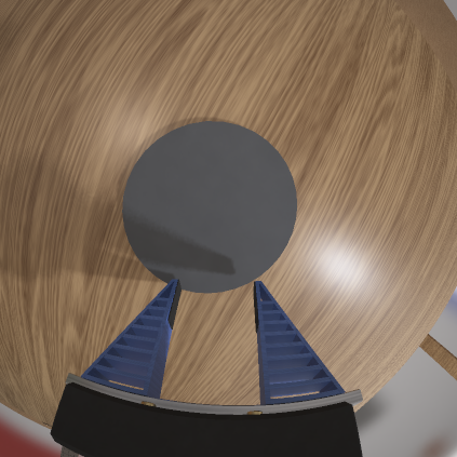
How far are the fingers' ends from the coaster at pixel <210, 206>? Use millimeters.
Approx. 45 mm.
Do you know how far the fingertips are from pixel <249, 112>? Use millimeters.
Approx. 99 mm.
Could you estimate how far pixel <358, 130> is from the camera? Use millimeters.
Approx. 125 mm.
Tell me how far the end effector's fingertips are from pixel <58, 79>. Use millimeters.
Approx. 156 mm.
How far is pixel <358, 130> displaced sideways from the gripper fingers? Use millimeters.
Right: 96 mm.
